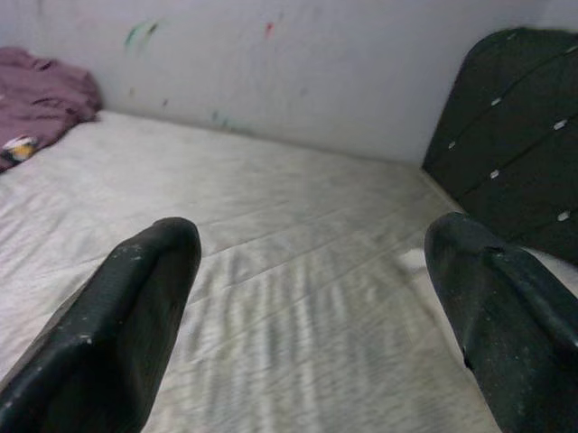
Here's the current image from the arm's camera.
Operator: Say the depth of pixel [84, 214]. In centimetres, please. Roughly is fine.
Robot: 76
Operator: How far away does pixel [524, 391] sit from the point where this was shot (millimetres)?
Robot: 65
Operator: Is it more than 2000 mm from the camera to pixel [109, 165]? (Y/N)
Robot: N.
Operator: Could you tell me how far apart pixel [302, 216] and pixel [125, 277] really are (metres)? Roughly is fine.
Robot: 0.87
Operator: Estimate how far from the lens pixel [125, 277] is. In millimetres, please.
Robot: 68
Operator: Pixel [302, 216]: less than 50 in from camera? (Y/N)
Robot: Y.
